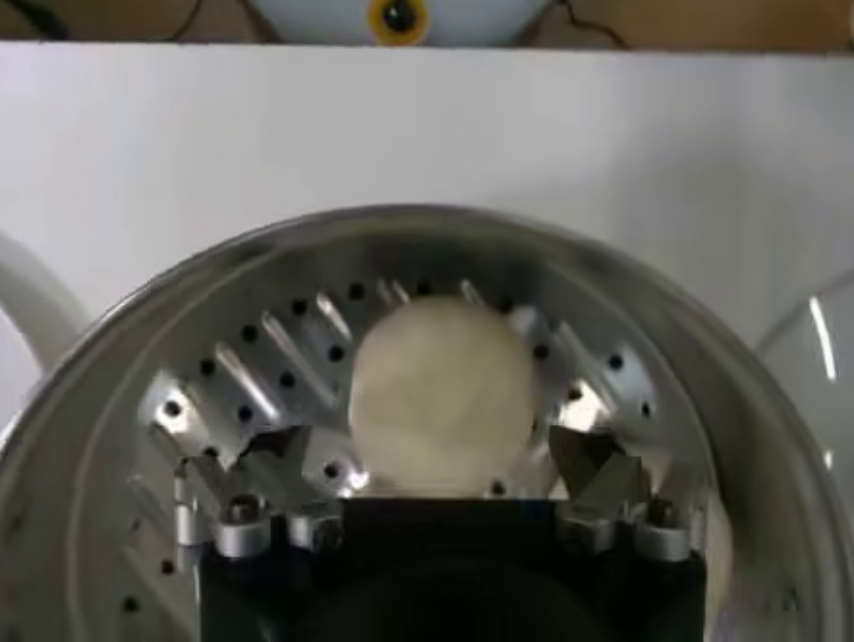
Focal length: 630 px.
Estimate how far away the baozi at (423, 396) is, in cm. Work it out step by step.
Physical size ≈ 6.9 cm
Opposite edges: (350, 396), (536, 396)
Apparent size = 536 − 350 = 186 px
Distance from the camera = focal length × physical size / apparent size = 630 × 6.9 / 186 = 23.4 cm
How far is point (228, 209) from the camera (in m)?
0.404
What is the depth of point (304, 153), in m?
0.404
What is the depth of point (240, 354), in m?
0.261
